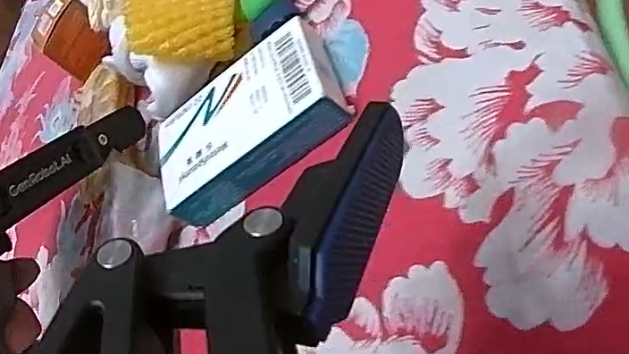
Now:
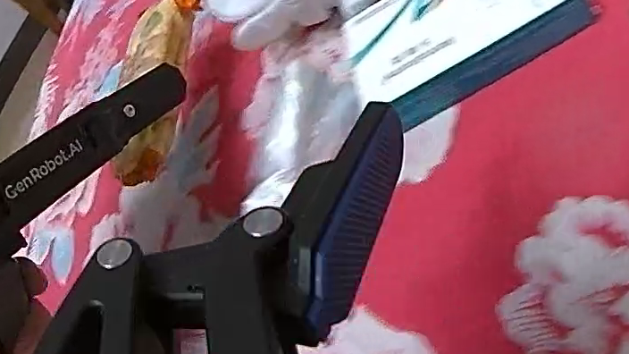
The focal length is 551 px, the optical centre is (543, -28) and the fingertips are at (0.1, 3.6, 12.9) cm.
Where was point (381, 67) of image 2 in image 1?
[179, 168]
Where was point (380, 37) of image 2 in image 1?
[180, 139]
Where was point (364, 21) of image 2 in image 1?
[171, 123]
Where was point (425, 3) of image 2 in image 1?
[212, 107]
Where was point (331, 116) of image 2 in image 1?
[149, 211]
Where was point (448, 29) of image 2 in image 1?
[225, 133]
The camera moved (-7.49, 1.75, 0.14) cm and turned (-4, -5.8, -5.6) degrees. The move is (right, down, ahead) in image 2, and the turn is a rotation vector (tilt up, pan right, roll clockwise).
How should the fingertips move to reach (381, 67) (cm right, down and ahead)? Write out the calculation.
In image 1: (179, 168)
Lens distortion: too large to triangulate
Depth ~ 19.3 cm
Right of the camera ~ -5.9 cm
Down from the camera ~ 3.5 cm
Offset = (right, down, depth) - fingertips = (-5.9, 3.5, 19.3) - (0.1, 3.6, 12.9) = (-6.0, -0.1, 6.4) cm
Between the fingers? no
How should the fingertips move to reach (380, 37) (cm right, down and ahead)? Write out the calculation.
In image 1: (180, 139)
Lens distortion: too large to triangulate
Depth ~ 20.3 cm
Right of the camera ~ -6.2 cm
Down from the camera ~ 2.5 cm
Offset = (right, down, depth) - fingertips = (-6.2, 2.5, 20.3) - (0.1, 3.6, 12.9) = (-6.3, -1.1, 7.4) cm
Between the fingers? no
